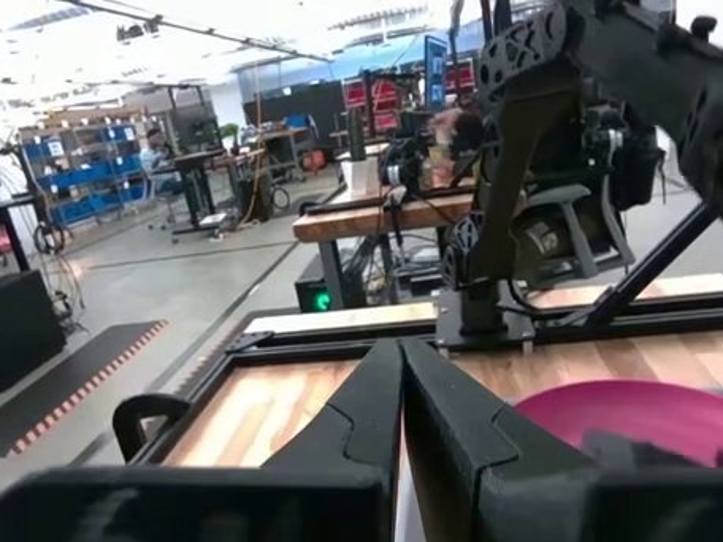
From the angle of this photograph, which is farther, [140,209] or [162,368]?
[140,209]

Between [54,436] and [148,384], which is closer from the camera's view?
[54,436]

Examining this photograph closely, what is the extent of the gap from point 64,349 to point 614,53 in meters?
3.523

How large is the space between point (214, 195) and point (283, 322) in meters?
5.126

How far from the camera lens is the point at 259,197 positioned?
542.1cm

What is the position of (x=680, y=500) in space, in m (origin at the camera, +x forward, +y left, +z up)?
(0.035, -0.022, -0.016)

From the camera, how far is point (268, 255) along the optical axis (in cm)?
429.9

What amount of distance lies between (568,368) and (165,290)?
372.3cm

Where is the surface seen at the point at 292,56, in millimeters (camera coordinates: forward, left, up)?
(5122, 689, 2143)

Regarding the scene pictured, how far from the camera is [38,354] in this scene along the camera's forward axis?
297.1 cm

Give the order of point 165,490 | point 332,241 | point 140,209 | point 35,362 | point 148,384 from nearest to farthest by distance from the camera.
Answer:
1. point 165,490
2. point 332,241
3. point 148,384
4. point 35,362
5. point 140,209

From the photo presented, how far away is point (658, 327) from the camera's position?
633 mm

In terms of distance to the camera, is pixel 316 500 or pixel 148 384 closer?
pixel 316 500

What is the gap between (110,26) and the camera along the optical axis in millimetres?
4955

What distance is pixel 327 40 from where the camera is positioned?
5.105 metres

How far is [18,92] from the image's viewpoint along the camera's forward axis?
15.836 ft

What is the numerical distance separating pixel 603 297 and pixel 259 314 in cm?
266.5

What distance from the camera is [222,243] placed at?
196.98 inches

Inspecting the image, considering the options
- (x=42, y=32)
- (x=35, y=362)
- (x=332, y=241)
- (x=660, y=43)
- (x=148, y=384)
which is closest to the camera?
(x=660, y=43)

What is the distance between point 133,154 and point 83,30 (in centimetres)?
122.0

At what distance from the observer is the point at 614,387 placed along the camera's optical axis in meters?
0.492

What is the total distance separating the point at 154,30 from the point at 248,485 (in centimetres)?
590.4

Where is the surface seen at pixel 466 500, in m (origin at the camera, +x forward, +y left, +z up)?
(0.063, -0.013, -0.028)
